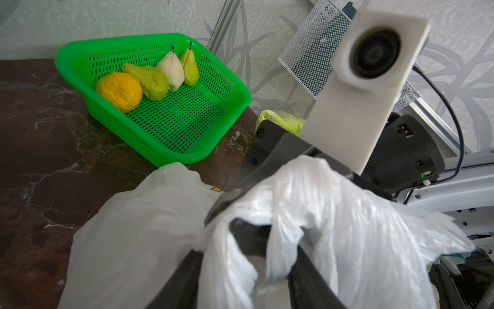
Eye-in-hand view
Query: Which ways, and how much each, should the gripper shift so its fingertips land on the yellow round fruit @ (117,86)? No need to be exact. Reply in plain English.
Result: Go 0.23 m left, 0.05 m up and 0.27 m forward.
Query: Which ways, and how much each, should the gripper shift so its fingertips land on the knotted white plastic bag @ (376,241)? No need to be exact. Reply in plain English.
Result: Go 0.05 m right, 0.03 m up and 0.02 m back.
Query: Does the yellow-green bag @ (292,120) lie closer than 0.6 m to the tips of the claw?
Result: yes
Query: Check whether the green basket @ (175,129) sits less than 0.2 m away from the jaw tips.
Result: no
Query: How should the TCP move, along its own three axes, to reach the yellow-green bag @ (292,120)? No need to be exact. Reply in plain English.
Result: Measured from the fingertips in the gripper frame, the yellow-green bag @ (292,120) lies 0.13 m right, 0.05 m down and 0.39 m forward.
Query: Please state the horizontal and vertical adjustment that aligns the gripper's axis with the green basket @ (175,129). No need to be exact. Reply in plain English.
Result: To center the green basket @ (175,129) on the tool axis, the gripper moves 0.17 m left and 0.05 m down.
